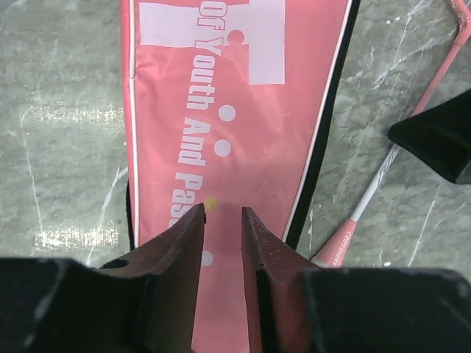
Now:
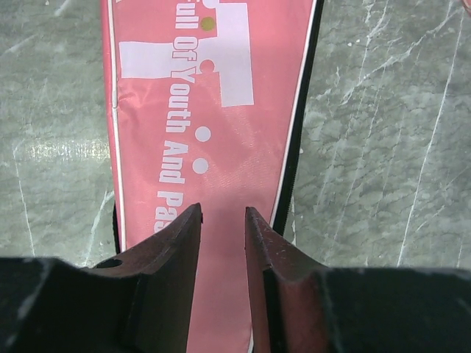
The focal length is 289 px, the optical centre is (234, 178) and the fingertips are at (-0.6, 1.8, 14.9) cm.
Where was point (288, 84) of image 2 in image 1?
[323, 64]
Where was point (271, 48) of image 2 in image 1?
[307, 20]
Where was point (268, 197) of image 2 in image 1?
[291, 185]
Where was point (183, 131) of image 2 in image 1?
[206, 108]
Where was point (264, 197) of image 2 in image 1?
[287, 185]
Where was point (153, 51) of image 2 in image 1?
[176, 15]
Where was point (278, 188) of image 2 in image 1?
[302, 176]
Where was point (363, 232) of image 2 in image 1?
[380, 225]
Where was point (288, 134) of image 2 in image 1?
[318, 118]
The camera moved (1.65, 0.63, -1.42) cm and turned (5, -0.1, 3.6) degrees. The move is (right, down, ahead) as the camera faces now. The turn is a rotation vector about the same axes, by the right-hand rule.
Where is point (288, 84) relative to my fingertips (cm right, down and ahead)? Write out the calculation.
Same point in image 1: (323, 64)
Lens distortion: small
Corrected for the turn = (323, 64) rotated by (-5, 0.1, -3.6) degrees = (314, 87)
Disparity in x = 314 − 288 = 26 px
Pixels from centre = 314 − 234 = 80 px
Depth = (focal length × move right − pixels from centre × move ahead) / disparity = (289 × 1.65 − 80 × (-1.42)) / 26 = (476.85 − (-113.6)) / 26 = 590.45 / 26 = 22.7 cm
Right of the camera = (x − centre x) × depth / focal length = (288 − 234) × 22.7 / 289 = 4.2 cm
Down from the camera = (y − centre y) × depth / focal length = (84 − 178) × 22.7 / 289 = -7.4 cm
Offset = (right, down, depth) − fingertips = (4.2, -7.4, 22.7) − (-0.6, 1.8, 14.9) = (4.8, -9.2, 7.8) cm
Between the fingers? no
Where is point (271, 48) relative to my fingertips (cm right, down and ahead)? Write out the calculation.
Same point in image 1: (307, 20)
Lens distortion: small
Corrected for the turn = (307, 20) rotated by (-5, 0.1, -3.6) degrees = (296, 47)
Disparity in x = 296 − 271 = 25 px
Pixels from centre = 296 − 234 = 62 px
Depth = (focal length × move right − pixels from centre × move ahead) / disparity = (289 × 1.65 − 62 × (-1.42)) / 25 = (476.85 − (-88.04)) / 25 = 564.89 / 25 = 22.6 cm
Right of the camera = (x − centre x) × depth / focal length = (271 − 234) × 22.6 / 289 = 2.9 cm
Down from the camera = (y − centre y) × depth / focal length = (48 − 178) × 22.6 / 289 = -10.2 cm
Offset = (right, down, depth) − fingertips = (2.9, -10.2, 22.6) − (-0.6, 1.8, 14.9) = (3.5, -12.0, 7.7) cm
Between the fingers? no
